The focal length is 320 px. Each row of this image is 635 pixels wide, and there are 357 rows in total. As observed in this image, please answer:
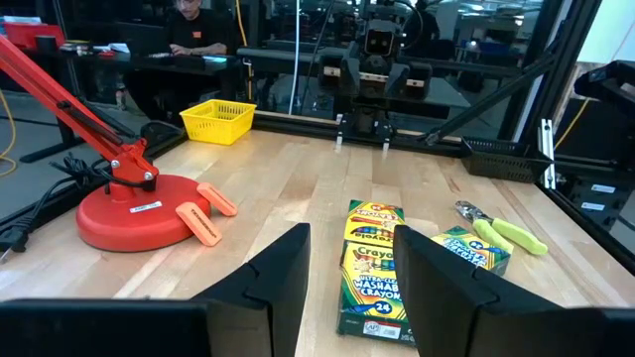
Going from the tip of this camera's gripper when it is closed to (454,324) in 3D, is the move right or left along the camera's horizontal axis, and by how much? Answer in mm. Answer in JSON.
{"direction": "right", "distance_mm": 18}

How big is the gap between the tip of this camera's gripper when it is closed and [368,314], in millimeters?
188

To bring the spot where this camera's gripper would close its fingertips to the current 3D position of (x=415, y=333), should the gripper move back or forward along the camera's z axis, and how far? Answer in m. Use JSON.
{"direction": "back", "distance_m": 0.023}

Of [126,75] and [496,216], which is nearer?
[496,216]

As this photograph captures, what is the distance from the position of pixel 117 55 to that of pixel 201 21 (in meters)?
0.68

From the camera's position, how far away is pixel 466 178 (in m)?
0.63

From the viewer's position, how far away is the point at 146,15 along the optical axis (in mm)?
2629

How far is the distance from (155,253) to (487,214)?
0.47 metres

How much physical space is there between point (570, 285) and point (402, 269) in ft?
1.29

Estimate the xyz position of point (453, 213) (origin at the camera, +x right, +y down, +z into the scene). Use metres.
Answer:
(0.207, 0.049, 0.496)

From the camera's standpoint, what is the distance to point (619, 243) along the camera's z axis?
17.95 inches

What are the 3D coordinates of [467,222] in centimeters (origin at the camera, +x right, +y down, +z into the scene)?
(21.8, 6.0, 47.5)

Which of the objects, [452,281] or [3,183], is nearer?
[452,281]

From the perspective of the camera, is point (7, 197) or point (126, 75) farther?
point (126, 75)

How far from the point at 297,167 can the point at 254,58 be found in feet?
2.22

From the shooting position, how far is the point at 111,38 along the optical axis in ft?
7.98

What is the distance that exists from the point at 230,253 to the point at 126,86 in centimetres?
271.3

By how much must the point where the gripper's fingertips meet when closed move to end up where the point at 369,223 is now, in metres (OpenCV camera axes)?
(0.050, 0.032, 0.284)

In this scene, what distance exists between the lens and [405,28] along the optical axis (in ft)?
1.88

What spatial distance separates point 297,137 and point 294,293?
68.8 centimetres

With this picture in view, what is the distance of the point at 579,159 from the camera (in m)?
0.75

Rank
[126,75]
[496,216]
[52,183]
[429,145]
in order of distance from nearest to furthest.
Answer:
[496,216] → [429,145] → [52,183] → [126,75]

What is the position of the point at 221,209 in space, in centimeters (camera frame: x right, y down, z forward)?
(-12.9, 3.6, 42.0)

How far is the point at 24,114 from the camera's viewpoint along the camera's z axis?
3.23 meters

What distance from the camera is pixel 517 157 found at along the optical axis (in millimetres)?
618

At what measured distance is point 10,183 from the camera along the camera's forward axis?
207.7 cm

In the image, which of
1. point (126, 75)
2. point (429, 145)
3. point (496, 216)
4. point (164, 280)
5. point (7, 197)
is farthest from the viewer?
point (126, 75)
